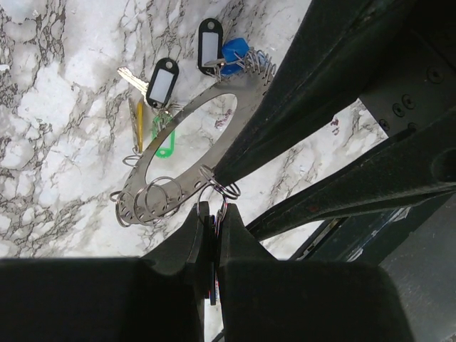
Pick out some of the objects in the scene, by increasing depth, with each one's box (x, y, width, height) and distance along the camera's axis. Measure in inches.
black key tag: [197, 19, 26, 57], 9.9 in
black key tag: [145, 58, 34, 50], 10.3 in
yellow key tag: [137, 100, 7, 53], 10.8 in
green key tag: [152, 116, 23, 42], 11.9 in

